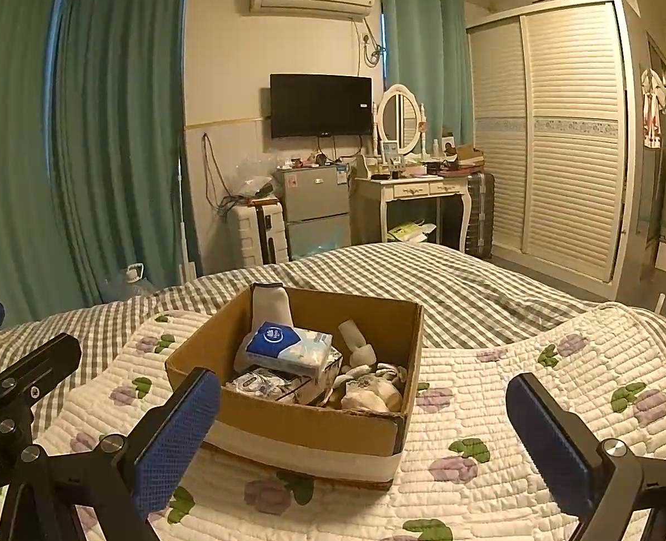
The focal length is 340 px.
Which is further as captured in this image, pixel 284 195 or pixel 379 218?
pixel 379 218

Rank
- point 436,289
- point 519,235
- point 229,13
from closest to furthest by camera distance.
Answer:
point 436,289 < point 229,13 < point 519,235

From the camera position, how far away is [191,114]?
1860mm

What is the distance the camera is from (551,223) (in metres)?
2.059

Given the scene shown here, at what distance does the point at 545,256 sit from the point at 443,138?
3.948ft

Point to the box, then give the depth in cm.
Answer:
(310, 425), 23.9 cm

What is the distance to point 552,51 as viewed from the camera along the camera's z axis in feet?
5.293

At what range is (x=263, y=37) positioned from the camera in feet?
6.087

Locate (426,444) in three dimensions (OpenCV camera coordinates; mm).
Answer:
(93, 180, 312)

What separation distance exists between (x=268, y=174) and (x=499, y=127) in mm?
1816

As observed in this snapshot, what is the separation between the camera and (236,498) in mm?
258

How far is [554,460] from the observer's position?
0.066m

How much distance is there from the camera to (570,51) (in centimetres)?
148.7

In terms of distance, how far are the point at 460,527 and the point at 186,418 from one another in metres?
0.250

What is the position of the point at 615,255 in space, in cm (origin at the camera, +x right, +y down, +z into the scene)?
(178.0, -9.8, 162.7)

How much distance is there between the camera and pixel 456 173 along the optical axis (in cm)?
219.8

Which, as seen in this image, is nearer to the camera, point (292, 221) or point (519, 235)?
point (292, 221)

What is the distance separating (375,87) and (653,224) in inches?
97.32
